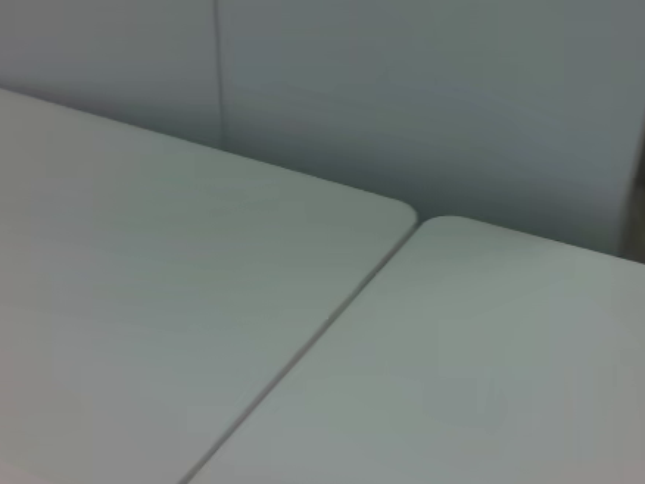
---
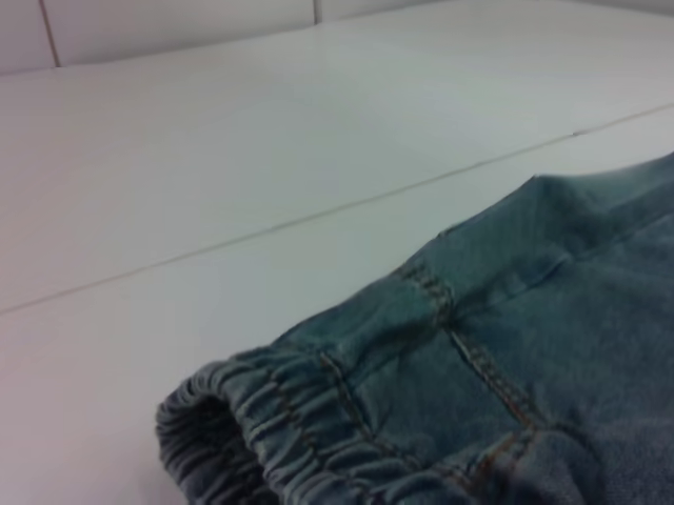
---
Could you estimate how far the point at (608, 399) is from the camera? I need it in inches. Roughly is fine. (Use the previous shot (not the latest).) 23
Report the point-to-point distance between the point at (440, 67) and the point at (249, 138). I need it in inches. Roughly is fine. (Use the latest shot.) 11
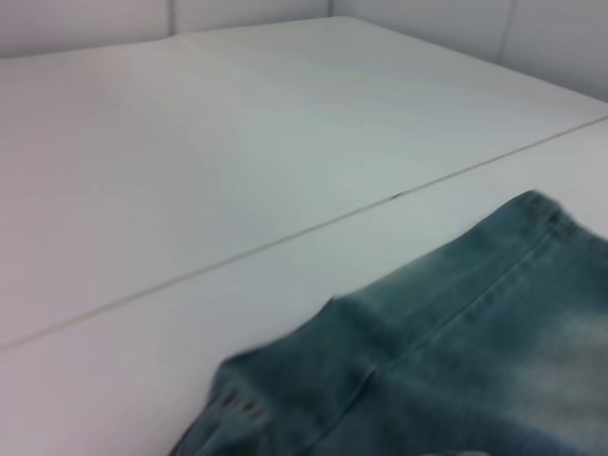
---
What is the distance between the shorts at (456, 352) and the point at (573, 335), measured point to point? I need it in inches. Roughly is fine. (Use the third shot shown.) 4
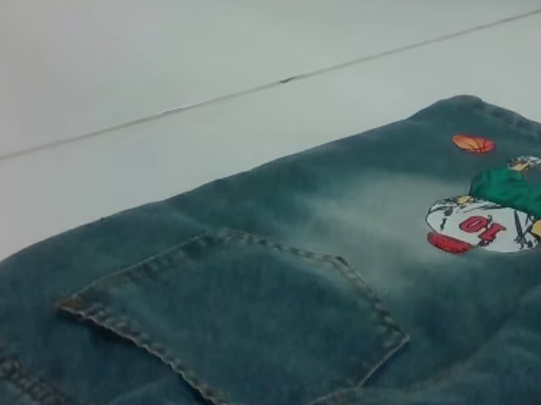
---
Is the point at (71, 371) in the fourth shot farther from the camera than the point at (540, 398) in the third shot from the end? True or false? True.
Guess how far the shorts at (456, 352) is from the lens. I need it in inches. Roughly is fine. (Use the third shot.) 15
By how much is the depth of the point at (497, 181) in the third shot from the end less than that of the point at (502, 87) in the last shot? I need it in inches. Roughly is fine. 9
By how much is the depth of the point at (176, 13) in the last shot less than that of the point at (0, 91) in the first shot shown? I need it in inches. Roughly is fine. 9
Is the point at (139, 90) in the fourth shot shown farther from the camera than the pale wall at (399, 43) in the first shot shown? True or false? False.
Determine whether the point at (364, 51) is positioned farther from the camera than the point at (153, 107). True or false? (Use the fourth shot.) True.
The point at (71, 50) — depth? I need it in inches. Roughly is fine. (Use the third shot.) 35
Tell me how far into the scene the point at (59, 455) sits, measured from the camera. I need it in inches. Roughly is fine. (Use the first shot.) 21
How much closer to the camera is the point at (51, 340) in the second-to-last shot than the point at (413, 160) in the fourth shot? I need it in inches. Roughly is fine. 7
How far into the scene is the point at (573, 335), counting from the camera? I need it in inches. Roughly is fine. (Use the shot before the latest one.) 16
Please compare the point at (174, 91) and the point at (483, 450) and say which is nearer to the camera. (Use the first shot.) point at (483, 450)
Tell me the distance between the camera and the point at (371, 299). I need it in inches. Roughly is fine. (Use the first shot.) 27
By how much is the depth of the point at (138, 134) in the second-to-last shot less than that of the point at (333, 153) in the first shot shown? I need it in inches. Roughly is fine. 9
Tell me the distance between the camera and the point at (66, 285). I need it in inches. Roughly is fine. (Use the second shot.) 15
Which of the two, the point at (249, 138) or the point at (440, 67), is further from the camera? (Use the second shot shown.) point at (440, 67)
